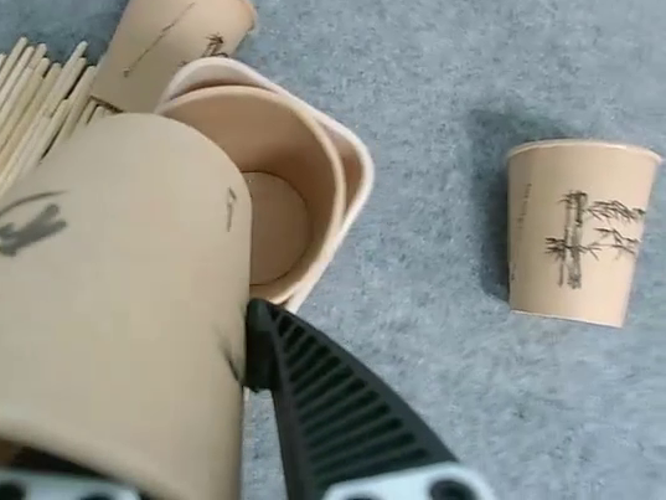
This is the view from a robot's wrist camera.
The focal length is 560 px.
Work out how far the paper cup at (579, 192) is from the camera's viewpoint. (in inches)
Depth: 10.9 inches.
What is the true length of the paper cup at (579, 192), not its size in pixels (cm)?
close to 8.7 centimetres
